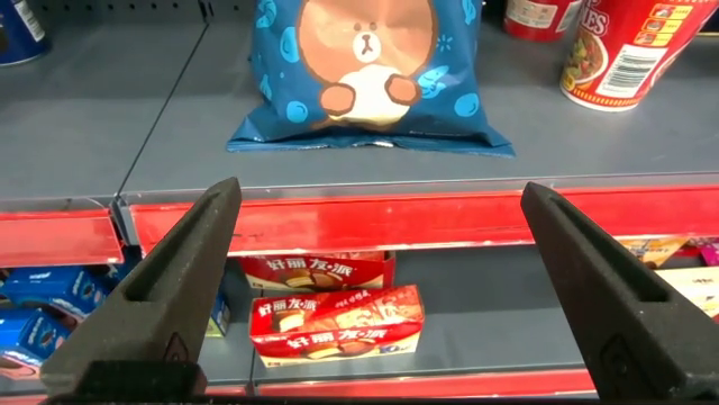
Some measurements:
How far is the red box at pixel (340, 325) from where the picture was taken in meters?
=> approx. 0.493 meters
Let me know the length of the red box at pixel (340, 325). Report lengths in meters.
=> approx. 0.235 meters
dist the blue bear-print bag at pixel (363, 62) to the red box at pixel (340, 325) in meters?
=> approx. 0.365 meters
